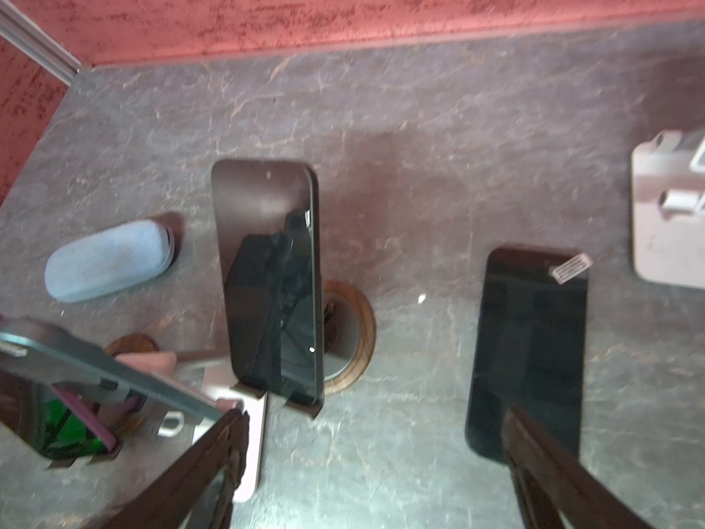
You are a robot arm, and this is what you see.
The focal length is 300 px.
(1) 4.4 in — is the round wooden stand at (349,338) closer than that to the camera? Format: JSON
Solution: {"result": false}
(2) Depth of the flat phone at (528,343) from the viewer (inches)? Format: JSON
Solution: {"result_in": 8.5}
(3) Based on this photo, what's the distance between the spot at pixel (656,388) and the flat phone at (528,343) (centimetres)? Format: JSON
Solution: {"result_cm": 8.2}
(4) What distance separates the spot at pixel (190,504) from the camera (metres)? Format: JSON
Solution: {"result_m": 0.073}
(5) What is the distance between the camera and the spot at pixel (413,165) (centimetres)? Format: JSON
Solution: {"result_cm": 29.4}
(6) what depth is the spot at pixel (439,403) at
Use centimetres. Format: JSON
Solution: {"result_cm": 22.9}
